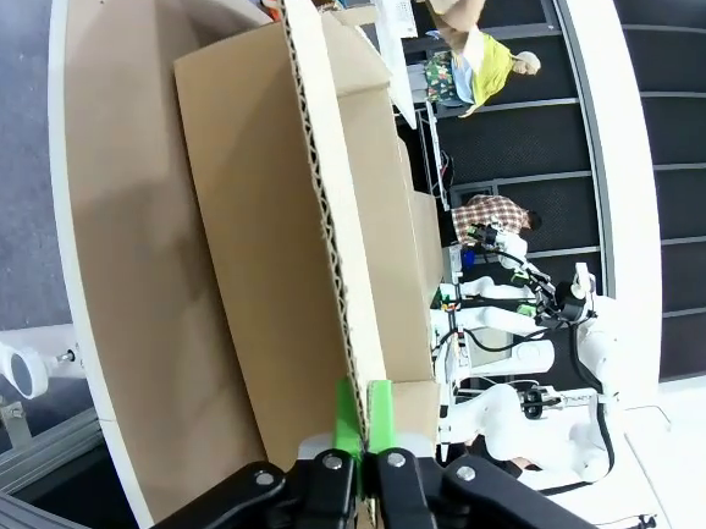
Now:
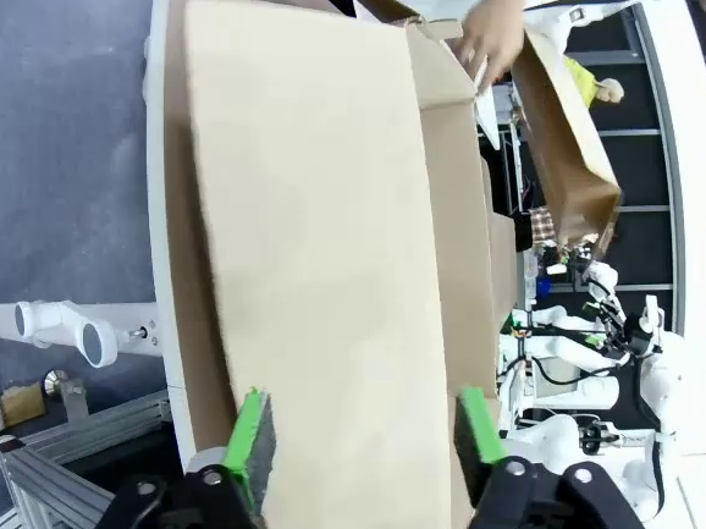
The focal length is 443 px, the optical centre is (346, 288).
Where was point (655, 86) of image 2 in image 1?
[572, 56]
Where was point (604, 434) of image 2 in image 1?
[544, 397]
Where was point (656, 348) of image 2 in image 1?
[590, 313]
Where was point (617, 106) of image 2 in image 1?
[534, 78]
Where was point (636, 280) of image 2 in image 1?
[564, 245]
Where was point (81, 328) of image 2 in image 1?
[8, 359]
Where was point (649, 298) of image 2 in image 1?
[579, 265]
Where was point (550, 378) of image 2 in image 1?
[484, 346]
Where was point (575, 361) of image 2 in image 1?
[507, 327]
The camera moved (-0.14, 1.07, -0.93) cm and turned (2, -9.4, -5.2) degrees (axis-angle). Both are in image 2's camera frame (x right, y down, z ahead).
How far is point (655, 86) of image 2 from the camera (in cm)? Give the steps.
Same point in image 1: (572, 56)
Lens distortion: too large to triangulate
Estimated depth ~ 356.1 cm
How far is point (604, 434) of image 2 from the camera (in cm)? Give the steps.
Same point in image 1: (544, 397)
Lens distortion: too large to triangulate
Estimated depth ~ 195.3 cm
